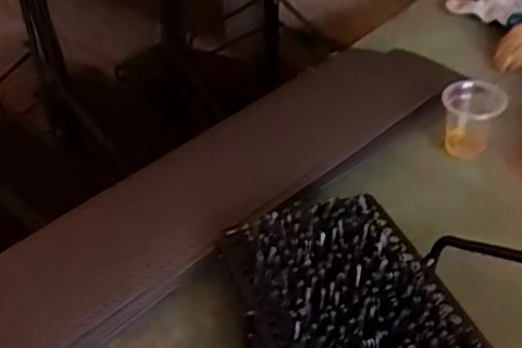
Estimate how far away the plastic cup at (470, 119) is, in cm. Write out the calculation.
Edge pixels: (470, 79), (470, 159)
True size: about 8.7 cm
Apparent size = 159 - 79 = 80 px
Focal length: about 630 px
Depth = focal length * true size / apparent size = 630 * 8.7 / 80 = 68.5 cm
